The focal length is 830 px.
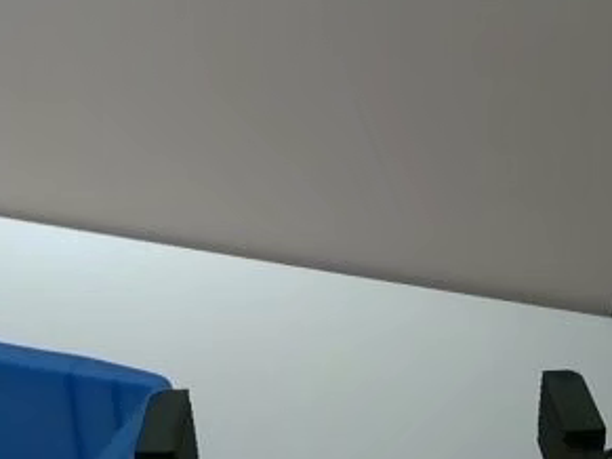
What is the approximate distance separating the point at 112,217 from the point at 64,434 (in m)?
0.296

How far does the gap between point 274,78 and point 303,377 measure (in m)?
0.213

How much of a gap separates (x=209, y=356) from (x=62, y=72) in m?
0.264

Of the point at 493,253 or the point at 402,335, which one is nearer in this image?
the point at 402,335

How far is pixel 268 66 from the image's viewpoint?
1.919 ft

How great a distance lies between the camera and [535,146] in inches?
21.48

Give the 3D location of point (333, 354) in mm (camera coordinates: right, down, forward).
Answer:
(18, 79, 529)

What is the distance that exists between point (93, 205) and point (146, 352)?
0.638 feet

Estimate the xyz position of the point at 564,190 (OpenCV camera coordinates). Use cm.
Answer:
(17.5, -2.6, 55.1)

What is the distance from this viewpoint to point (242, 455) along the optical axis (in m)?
0.445

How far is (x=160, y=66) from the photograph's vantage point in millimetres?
612

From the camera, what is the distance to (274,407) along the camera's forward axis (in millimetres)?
482

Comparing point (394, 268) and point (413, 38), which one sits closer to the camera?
point (413, 38)

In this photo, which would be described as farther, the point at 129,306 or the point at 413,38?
the point at 129,306

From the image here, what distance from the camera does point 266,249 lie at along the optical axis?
0.648 meters

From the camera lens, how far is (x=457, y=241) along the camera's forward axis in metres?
0.592

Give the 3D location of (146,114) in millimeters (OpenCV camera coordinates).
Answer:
(-121, -88, 633)

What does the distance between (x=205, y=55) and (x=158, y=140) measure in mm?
81

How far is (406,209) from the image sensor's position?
1.950 ft

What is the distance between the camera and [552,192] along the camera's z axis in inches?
21.81

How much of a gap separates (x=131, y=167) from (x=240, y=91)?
0.387 ft
